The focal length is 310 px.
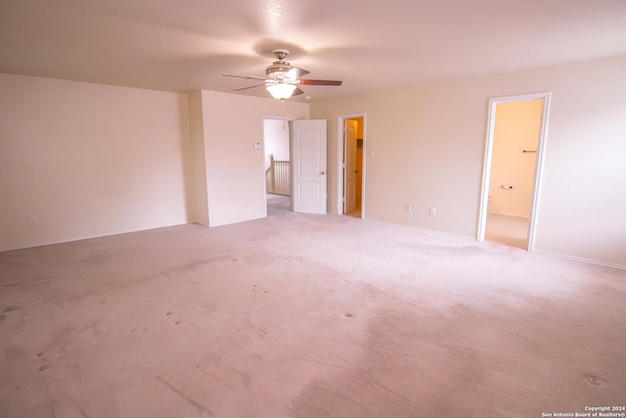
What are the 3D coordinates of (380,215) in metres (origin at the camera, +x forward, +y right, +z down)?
(6.04, 1.31, 0.13)

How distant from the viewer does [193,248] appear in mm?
4555

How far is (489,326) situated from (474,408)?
3.12 feet

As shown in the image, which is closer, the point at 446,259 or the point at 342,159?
the point at 446,259

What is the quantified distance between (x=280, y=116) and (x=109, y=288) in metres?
4.53

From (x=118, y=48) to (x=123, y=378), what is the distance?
3.04 m

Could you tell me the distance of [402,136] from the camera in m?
5.49

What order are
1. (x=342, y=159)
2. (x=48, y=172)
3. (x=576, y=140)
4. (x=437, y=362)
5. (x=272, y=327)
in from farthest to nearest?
(x=342, y=159) > (x=48, y=172) > (x=576, y=140) > (x=272, y=327) > (x=437, y=362)

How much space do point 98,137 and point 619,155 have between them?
7070 millimetres

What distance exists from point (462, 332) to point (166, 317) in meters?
2.42

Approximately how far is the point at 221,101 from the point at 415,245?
4085 mm

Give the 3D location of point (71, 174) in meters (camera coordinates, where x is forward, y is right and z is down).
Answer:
(4.81, -3.70, -0.52)

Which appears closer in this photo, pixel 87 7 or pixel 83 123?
pixel 87 7

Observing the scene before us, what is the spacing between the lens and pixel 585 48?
10.7 feet

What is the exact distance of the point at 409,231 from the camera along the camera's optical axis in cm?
542

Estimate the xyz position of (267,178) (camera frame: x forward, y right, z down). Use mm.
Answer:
(9953, -1442, -961)

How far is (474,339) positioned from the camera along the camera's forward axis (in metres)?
2.34

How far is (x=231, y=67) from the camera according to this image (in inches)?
154

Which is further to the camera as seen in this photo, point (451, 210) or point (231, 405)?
point (451, 210)

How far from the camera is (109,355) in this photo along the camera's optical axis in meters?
2.19

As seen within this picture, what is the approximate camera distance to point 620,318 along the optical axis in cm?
262

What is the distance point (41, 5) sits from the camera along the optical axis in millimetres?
2248

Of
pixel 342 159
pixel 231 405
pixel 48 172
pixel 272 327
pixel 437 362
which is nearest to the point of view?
pixel 231 405
